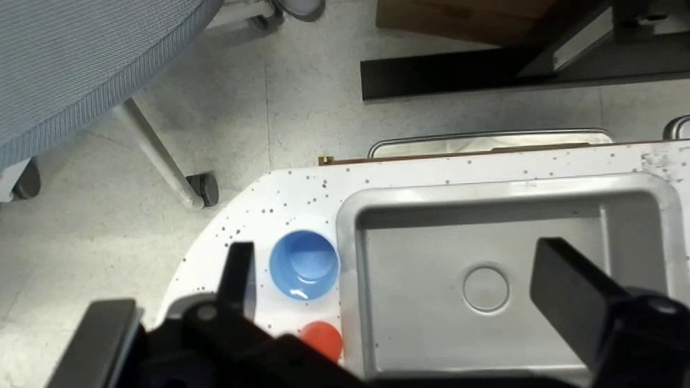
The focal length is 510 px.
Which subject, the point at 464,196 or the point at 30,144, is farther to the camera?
the point at 30,144

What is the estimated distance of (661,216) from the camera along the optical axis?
1.285ft

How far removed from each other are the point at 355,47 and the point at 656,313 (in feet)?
3.004

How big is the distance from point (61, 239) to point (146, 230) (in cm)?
18.1

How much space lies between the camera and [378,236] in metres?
0.470

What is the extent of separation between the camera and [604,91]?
95.1 centimetres

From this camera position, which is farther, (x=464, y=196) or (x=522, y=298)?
(x=522, y=298)

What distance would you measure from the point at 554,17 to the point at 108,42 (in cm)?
63.3

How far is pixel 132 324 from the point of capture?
10.4 cm

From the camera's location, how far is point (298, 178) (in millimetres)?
414

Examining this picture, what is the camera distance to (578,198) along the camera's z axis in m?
0.407

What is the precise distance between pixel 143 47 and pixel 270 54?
0.469 meters

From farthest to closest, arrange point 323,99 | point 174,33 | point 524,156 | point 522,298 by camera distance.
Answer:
point 323,99, point 174,33, point 522,298, point 524,156

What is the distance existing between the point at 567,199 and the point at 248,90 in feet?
2.309

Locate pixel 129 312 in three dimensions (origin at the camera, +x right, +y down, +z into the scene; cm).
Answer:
(-4.6, 2.5, 10.7)

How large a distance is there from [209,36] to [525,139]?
0.694 m

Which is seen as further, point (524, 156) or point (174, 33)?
point (174, 33)

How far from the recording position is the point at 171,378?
10.1 cm

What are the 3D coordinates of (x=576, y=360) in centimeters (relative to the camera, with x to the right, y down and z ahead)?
(19.8, 14.3, 45.4)

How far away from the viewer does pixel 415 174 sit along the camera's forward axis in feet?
1.334

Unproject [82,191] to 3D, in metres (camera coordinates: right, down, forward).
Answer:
(-0.527, -0.005, 0.999)

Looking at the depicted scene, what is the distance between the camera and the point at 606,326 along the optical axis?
0.117 metres

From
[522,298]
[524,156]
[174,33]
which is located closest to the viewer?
[524,156]
